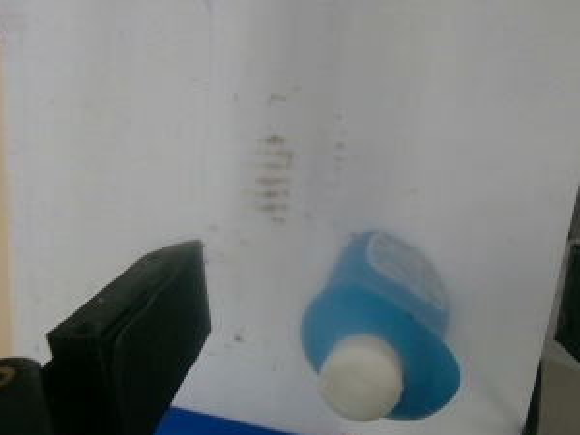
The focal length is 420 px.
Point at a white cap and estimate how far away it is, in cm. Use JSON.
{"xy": [362, 372], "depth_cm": 15.9}
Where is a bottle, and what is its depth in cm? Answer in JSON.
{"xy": [376, 318], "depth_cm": 18.2}
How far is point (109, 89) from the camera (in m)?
0.363
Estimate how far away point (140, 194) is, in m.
0.374
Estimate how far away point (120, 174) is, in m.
0.375
